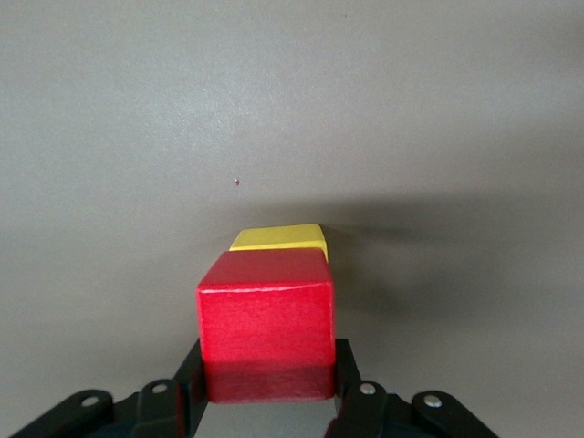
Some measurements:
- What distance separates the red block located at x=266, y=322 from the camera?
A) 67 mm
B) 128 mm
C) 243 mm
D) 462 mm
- B
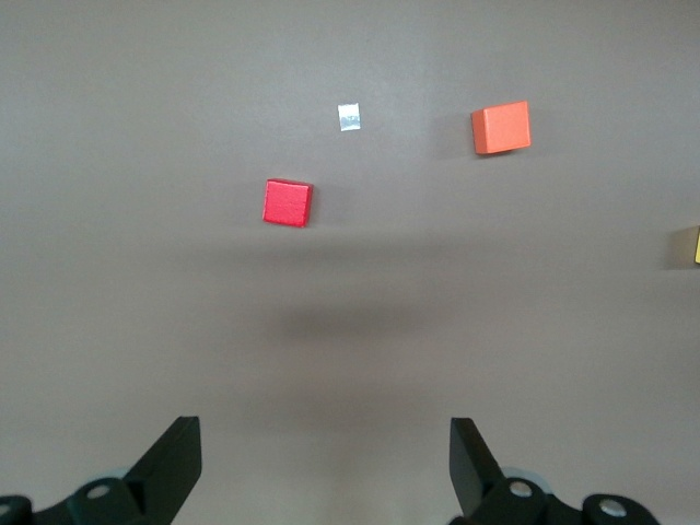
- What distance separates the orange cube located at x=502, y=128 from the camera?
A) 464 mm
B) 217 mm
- A
